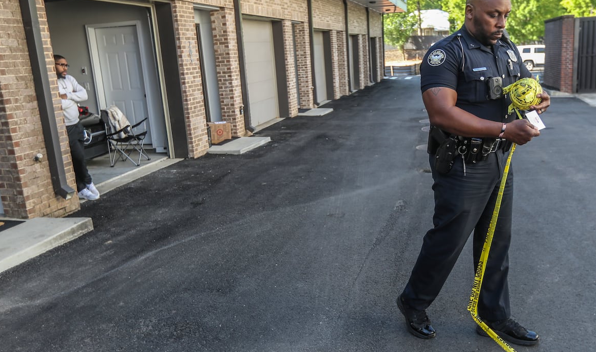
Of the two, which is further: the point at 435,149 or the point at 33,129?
the point at 33,129

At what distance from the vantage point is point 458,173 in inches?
113

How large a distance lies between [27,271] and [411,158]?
569 cm

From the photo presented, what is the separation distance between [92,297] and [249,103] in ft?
25.3

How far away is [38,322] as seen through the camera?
12.3 ft

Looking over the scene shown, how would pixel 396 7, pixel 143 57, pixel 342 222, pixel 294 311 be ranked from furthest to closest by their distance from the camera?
1. pixel 396 7
2. pixel 143 57
3. pixel 342 222
4. pixel 294 311

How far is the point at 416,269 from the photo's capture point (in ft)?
10.3

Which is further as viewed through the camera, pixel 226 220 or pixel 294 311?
pixel 226 220

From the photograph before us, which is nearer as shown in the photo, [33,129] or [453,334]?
[453,334]

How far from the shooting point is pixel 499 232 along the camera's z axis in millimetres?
3030

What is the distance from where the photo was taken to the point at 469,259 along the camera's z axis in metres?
4.35

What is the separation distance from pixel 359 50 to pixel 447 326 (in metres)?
22.2

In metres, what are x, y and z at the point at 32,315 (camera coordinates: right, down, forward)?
(-1.85, 0.98, 3.85)

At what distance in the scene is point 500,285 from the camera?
310cm

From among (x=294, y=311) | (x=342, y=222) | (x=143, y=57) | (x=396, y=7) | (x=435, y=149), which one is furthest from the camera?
(x=396, y=7)

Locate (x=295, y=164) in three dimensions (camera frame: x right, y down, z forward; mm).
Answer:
(-25, -175, 8479)

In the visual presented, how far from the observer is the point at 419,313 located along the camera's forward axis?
10.5ft

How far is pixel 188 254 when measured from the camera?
4.86 meters

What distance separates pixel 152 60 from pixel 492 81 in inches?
289

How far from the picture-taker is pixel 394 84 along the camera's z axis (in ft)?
85.2

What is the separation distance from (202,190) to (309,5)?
10.1 meters

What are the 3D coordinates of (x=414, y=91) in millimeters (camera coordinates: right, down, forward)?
(4692, -3393, 21170)

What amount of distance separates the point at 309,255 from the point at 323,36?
15265 millimetres
